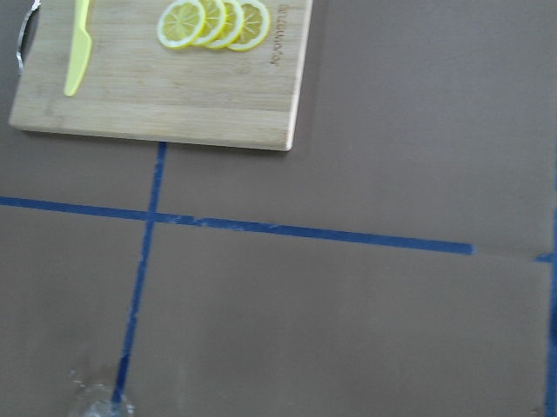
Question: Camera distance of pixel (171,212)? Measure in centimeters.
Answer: 43.0 cm

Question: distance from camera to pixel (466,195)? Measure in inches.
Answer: 15.0 in

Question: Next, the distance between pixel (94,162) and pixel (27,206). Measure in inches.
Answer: 3.7 in

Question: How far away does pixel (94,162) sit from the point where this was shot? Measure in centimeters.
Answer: 45.6 cm

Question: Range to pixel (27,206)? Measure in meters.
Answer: 0.461 m

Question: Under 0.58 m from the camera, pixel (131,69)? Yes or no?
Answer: yes

